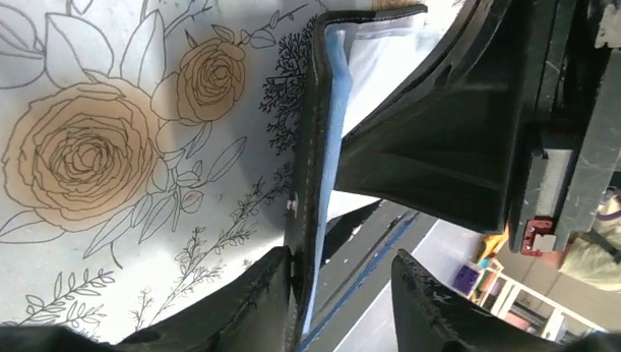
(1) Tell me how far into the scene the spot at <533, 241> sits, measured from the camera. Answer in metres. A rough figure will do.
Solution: 0.14m
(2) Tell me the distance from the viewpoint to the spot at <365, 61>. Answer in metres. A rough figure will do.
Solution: 0.20m
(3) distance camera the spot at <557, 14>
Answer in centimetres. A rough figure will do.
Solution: 10cm
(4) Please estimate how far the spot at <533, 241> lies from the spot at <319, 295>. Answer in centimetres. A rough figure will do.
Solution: 16cm
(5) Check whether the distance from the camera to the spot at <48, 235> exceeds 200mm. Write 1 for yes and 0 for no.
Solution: 0
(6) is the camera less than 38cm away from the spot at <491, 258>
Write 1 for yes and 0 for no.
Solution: 0
